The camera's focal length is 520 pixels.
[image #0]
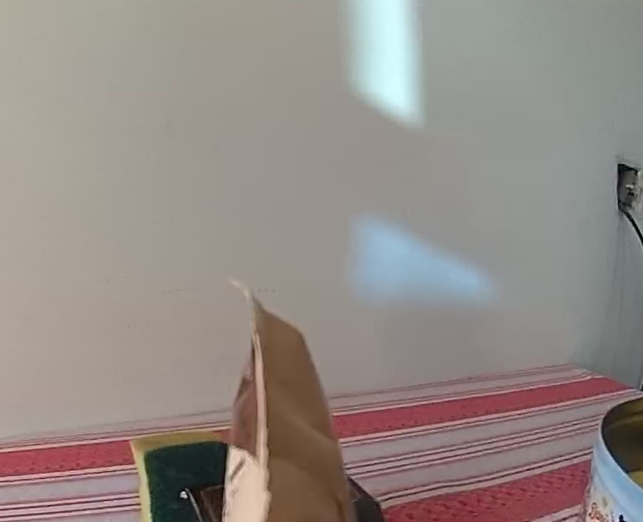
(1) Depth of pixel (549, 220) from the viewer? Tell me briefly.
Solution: Roughly 61.7 centimetres.
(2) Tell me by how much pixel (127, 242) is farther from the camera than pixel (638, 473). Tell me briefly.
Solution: Just about 17.7 centimetres.
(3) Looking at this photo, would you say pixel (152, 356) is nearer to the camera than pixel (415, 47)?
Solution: yep
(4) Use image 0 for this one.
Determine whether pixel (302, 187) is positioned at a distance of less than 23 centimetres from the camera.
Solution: nope
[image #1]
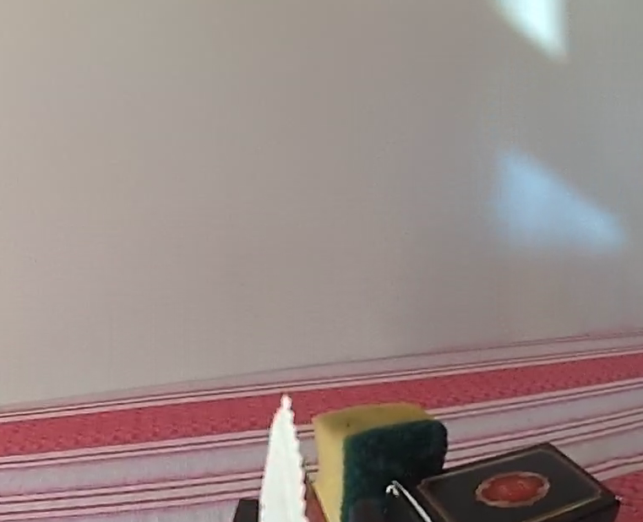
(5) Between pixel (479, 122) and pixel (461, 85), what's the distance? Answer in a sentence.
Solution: The distance is about 3.6 centimetres.
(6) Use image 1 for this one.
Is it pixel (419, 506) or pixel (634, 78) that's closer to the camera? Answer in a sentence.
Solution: Pixel (419, 506) is the nearer one.
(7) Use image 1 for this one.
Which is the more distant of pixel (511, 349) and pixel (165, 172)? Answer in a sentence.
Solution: I think pixel (511, 349).
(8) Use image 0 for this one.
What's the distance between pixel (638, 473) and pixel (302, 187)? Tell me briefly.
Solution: Close to 36.8 centimetres.
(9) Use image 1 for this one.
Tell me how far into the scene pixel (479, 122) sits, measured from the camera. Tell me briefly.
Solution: About 42.1 centimetres from the camera.
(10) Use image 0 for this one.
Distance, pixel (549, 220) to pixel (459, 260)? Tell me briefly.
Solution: 15.6 centimetres or so.
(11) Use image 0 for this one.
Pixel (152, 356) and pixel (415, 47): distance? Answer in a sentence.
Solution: It comes to 41.5 centimetres.
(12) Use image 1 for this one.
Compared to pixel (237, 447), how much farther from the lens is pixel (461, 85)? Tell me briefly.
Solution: Just about 11.8 centimetres.
